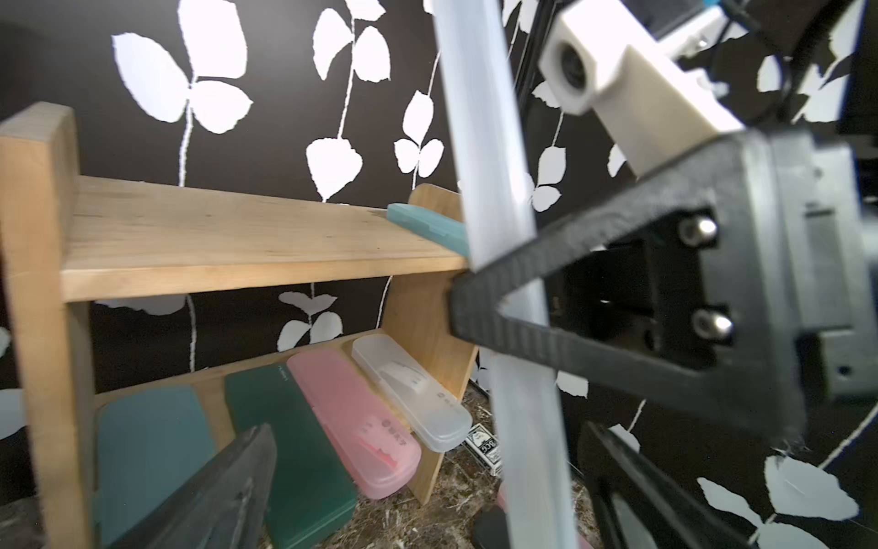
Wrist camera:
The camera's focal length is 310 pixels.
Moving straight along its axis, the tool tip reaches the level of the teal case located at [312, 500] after 86mm.
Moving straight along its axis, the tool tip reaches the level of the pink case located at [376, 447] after 150mm.
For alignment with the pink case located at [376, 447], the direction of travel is left.
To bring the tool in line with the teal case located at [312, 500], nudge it left.
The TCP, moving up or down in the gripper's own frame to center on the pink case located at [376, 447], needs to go 221mm down.
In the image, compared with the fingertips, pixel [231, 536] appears lower.
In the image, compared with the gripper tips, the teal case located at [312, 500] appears lower.
